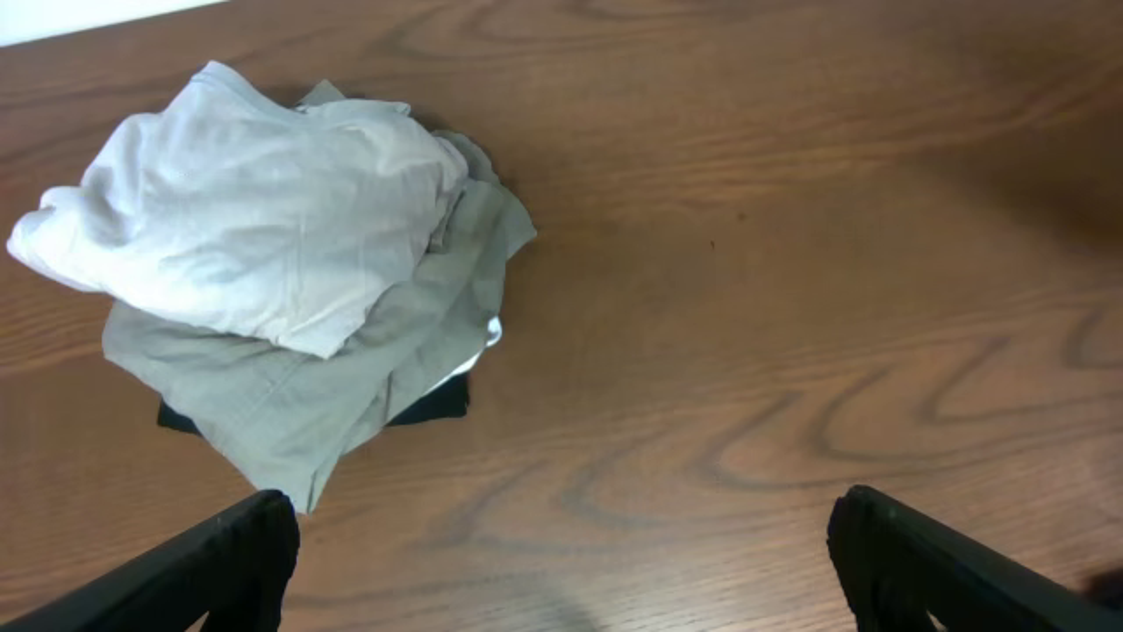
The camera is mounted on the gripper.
- the cream garment @ x=251, y=213 physical width (meters): 0.22
- distance camera to the cream garment @ x=251, y=213 (meters): 0.34
